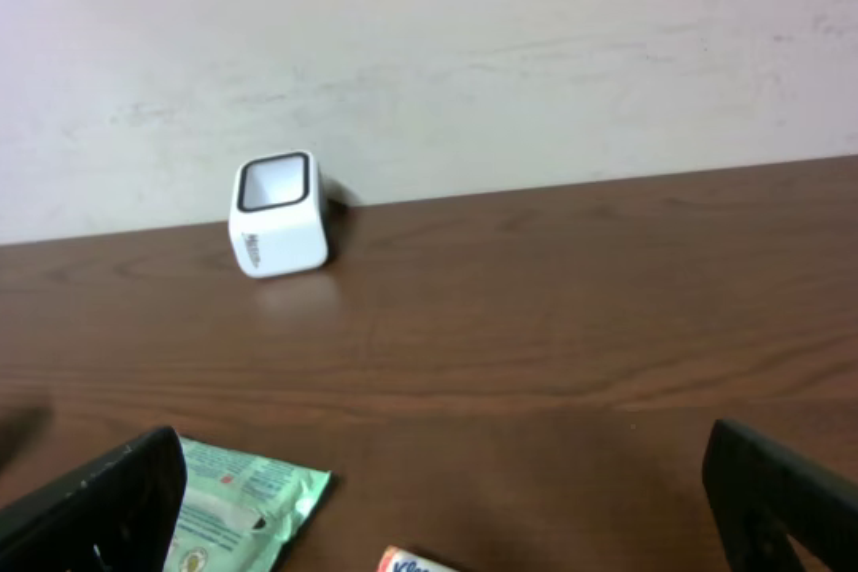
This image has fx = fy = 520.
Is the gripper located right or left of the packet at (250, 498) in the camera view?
right

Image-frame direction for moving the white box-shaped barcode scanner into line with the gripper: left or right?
right

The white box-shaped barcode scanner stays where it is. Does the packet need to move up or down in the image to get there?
up

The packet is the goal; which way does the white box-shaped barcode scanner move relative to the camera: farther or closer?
closer

